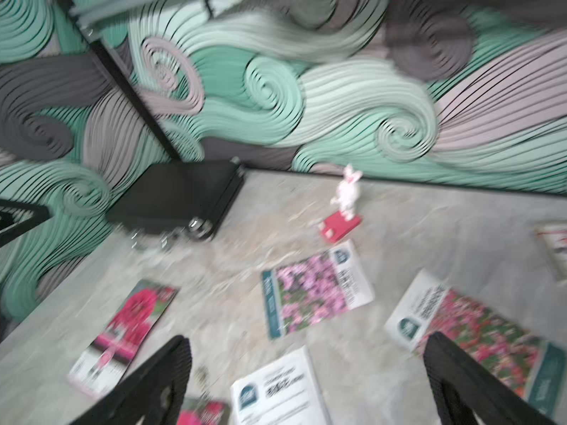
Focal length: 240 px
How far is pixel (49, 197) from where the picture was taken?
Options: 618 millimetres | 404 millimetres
618 millimetres
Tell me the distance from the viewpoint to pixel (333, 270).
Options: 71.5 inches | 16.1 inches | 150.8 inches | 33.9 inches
16.1 inches
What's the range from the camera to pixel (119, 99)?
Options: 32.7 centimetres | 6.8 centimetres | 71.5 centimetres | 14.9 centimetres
71.5 centimetres
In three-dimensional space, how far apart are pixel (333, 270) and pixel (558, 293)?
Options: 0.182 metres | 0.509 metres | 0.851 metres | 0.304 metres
0.304 metres
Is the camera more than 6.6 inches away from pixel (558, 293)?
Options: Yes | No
Yes
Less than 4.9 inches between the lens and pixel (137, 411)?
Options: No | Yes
Yes
